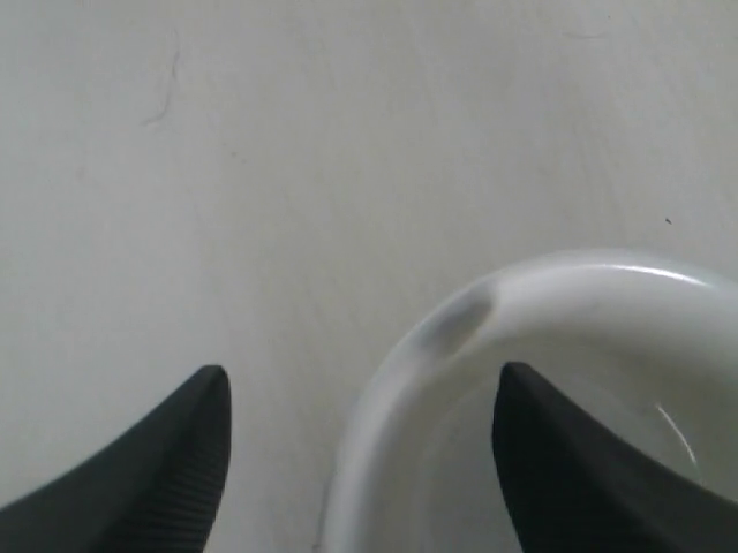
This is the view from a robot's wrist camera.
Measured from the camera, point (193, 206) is 0.178m away.
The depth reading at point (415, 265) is 0.177m.
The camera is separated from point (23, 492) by 0.153m.
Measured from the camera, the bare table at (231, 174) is 0.181m away.
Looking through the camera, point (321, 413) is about 0.163m away.
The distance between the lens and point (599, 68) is 0.200m.
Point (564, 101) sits 0.196m from the camera.
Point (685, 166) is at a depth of 0.192m.
